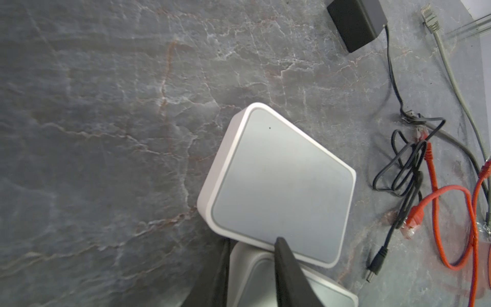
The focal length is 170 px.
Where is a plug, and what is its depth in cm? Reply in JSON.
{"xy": [376, 265], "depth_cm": 16.9}
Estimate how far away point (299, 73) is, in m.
0.144
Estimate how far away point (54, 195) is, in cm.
7.4
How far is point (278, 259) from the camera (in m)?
0.079
